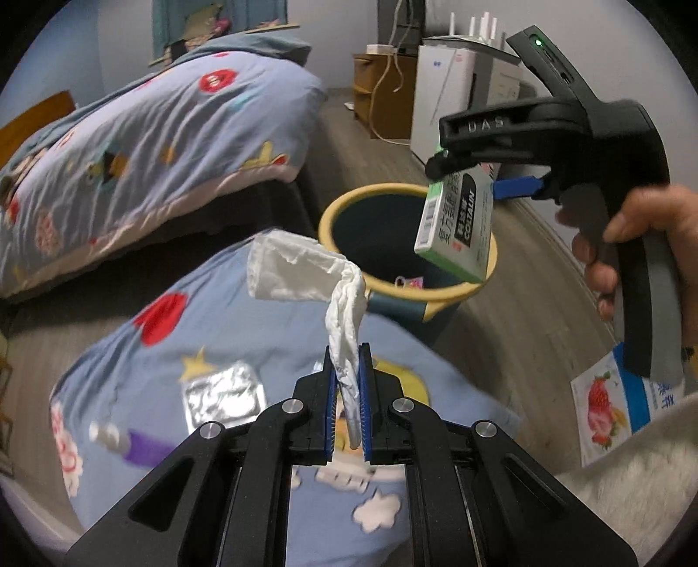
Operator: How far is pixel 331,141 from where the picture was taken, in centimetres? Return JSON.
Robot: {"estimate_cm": 129.5}
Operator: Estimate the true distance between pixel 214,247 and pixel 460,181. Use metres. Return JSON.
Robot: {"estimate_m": 0.741}
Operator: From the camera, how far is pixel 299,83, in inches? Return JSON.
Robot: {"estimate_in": 14.0}
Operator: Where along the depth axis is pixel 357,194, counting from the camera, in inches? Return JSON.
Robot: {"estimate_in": 17.1}
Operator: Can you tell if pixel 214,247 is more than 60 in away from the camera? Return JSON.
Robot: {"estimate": false}
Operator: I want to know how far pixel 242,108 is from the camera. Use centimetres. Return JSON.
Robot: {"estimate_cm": 33.5}
